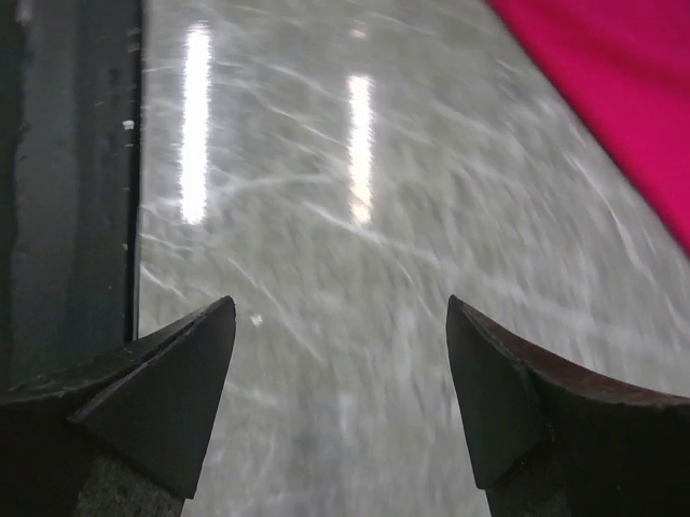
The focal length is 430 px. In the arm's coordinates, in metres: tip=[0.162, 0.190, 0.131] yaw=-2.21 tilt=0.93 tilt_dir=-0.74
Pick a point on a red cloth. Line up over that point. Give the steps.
Red cloth: pixel (615, 56)
Spot straight below the gripper: (318, 293)
Offset right in the picture ≈ 0.218 m
Offset up in the picture ≈ 0.176 m
Picture right, in the arm's axes = (cos(yaw), sin(yaw)) = (cos(-2.21), sin(-2.21)) = (-0.597, -0.803)
Picture up, in the arm's axes = (-sin(yaw), cos(yaw)) = (0.803, -0.597)
Move = offset right × picture right + offset up × picture up = 0.218 × (-0.597, -0.803) + 0.176 × (0.803, -0.597) = (0.011, -0.280) m
Target = tip + move = (0.162, 0.190) + (0.011, -0.280) = (0.173, -0.090) m
Distance to move = √(0.011² + (-0.280)²) = 0.280 m
Lined up to begin with (within 0.02 m)? 0.280 ≥ 0.02, so no
